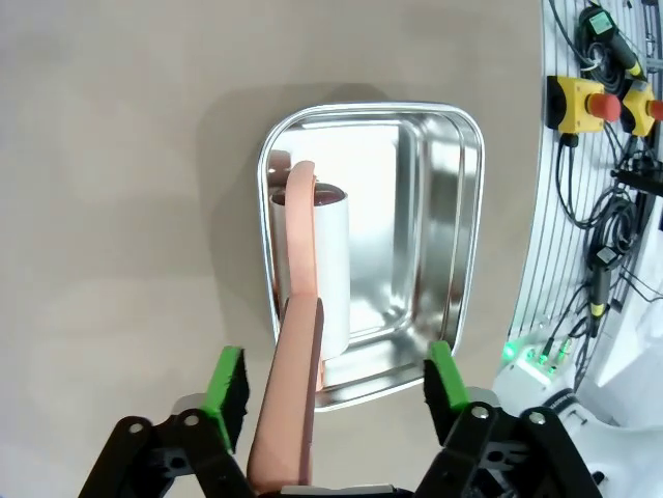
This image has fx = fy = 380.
**Distance from camera to the spot at (46,105): does it exceed 10in? Write 1 for yes and 0 for no.**
0

**Distance from camera to the spot at (236,281): does it exceed 20in? Write 1 for yes and 0 for no.**
0

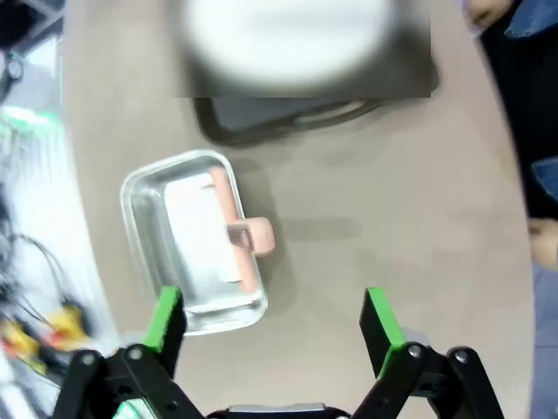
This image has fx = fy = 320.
**Distance from camera to the spot at (145,367): does it exceed 1.7in? Write 1 for yes and 0 for no.**
1

**Distance from camera to the spot at (381,151): does it exceed 6in? Write 1 for yes and 0 for no.**
1

